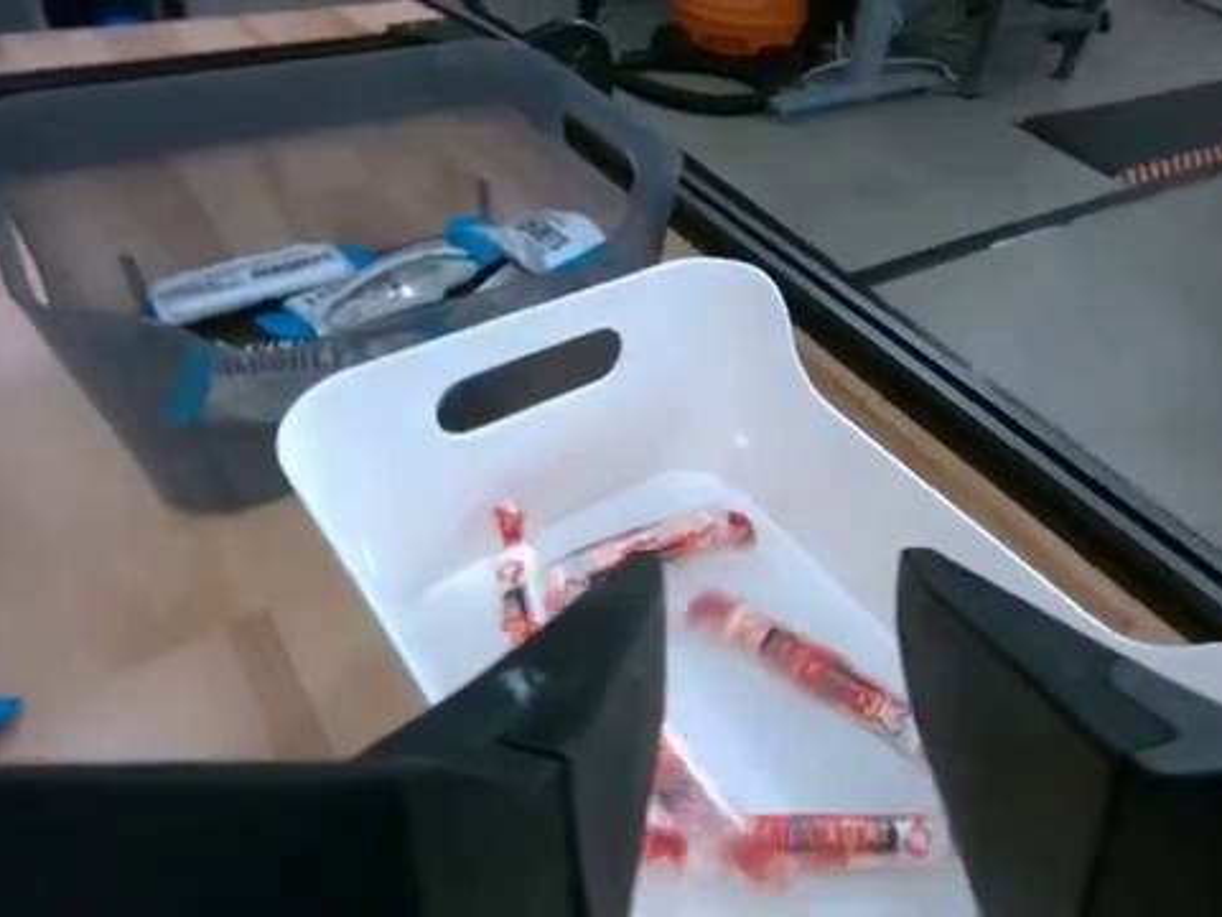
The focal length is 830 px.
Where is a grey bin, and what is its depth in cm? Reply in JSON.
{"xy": [148, 177], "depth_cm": 31.6}
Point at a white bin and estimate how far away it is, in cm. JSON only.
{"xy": [703, 429], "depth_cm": 26.8}
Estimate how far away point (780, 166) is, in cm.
241.9
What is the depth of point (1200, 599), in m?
0.260
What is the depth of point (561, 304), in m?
0.219
